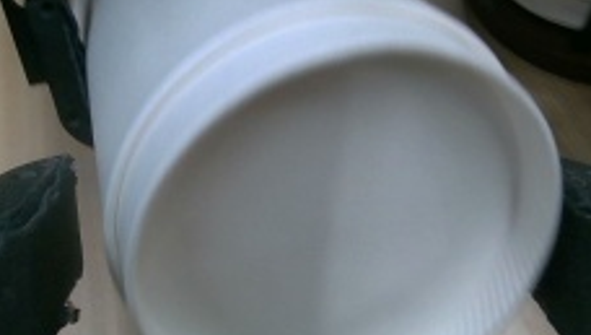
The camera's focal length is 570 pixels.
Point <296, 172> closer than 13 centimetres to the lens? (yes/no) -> yes
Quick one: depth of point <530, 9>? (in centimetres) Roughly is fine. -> 20 centimetres
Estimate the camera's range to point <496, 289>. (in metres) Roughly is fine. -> 0.08 metres
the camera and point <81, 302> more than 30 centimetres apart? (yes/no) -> no
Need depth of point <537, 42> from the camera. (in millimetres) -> 204 millimetres
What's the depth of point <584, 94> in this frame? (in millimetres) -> 203 millimetres
